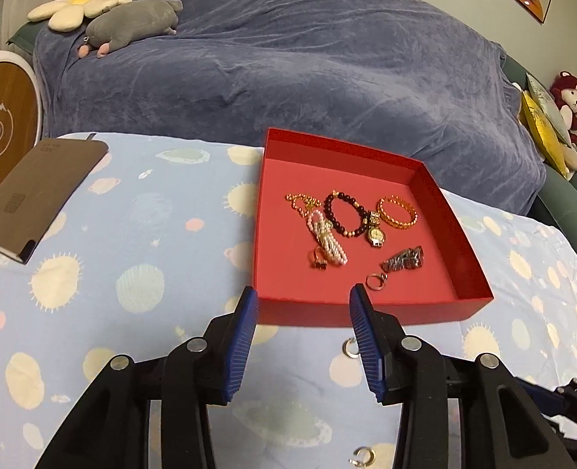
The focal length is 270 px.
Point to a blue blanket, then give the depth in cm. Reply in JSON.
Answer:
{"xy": [304, 56], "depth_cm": 82.6}

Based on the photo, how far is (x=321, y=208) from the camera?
1.054ft

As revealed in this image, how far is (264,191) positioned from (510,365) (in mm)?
374

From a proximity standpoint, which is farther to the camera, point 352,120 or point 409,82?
point 409,82

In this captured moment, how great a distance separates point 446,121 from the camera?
0.767 meters

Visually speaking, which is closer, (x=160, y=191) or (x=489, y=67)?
(x=160, y=191)

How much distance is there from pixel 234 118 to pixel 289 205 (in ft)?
1.780

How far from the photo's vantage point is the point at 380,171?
379 mm

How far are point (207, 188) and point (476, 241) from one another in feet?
1.289

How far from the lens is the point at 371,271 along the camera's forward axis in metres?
0.272

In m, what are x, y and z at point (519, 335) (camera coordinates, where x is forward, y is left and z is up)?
(0.241, -0.304, -0.139)

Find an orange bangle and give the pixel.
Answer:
[397, 211]

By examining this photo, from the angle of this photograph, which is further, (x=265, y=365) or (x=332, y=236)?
(x=332, y=236)

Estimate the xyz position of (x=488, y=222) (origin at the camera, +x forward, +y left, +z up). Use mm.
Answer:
(393, -364, 19)

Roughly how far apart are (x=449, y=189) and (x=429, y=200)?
632 mm

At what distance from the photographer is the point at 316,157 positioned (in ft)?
1.188

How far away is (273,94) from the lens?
2.266 ft

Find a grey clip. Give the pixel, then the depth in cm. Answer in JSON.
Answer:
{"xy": [404, 260], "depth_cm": 28.1}

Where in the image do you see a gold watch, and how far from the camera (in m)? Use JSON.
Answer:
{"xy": [376, 234], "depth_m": 0.299}

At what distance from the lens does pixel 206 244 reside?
10.00 inches

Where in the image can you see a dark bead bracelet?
(344,214)

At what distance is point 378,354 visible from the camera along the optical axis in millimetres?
73

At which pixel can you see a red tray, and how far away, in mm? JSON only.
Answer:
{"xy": [443, 304], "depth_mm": 205}
